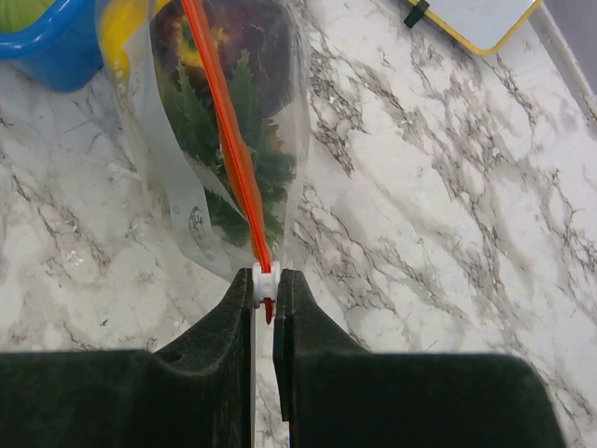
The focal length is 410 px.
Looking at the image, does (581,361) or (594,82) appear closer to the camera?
(581,361)

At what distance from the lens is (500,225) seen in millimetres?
464

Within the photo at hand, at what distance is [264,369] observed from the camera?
9.1 centimetres

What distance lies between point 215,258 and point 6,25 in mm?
318

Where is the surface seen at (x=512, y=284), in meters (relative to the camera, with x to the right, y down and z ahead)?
(0.238, 0.067, 0.451)

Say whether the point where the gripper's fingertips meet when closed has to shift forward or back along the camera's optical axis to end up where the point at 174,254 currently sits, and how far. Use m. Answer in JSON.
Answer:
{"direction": "forward", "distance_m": 0.244}

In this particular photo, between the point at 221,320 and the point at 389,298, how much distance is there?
0.353 m

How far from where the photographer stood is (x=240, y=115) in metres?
0.149

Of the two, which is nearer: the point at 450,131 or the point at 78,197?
the point at 78,197

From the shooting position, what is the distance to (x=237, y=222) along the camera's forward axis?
159 millimetres

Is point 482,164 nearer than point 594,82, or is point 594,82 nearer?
point 482,164

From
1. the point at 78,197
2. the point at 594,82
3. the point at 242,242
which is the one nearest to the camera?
the point at 242,242

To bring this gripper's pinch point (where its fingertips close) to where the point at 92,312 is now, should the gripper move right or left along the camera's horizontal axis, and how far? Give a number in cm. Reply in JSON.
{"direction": "left", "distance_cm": 18.2}

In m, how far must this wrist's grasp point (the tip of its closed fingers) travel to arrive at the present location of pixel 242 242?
0.020

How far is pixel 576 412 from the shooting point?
1.424 feet

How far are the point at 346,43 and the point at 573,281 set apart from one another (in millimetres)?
381

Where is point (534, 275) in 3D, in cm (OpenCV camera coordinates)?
(26.6, 5.9, 45.8)

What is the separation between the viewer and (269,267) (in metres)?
0.137

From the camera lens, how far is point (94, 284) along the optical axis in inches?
14.73

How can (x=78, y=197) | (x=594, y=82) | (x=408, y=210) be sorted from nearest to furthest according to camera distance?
(x=78, y=197) → (x=408, y=210) → (x=594, y=82)

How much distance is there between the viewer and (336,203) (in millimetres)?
433

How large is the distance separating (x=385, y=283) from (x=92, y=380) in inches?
16.17

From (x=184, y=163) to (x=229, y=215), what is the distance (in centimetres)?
3.0

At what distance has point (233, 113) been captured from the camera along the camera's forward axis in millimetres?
146

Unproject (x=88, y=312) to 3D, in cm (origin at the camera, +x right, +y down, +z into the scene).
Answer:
(-19.5, 8.2, 36.8)

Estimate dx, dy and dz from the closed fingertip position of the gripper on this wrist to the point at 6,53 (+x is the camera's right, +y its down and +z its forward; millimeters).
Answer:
(-200, -141, 134)

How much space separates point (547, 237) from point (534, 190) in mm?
57
